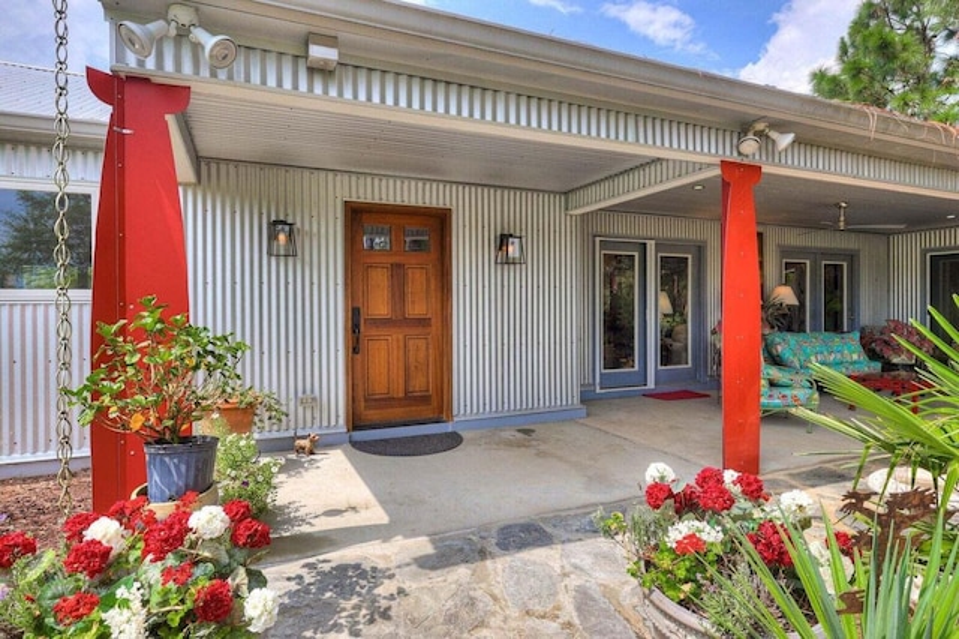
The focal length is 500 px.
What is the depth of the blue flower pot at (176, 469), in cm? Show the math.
Edges: (146, 468), (214, 468)
Actual size ≈ 27.8 cm
Apparent size = 214 - 146 = 68 px
Distance from the camera = focal length * actual size / apparent size = 500 * 27.8 / 68 = 204.4 cm
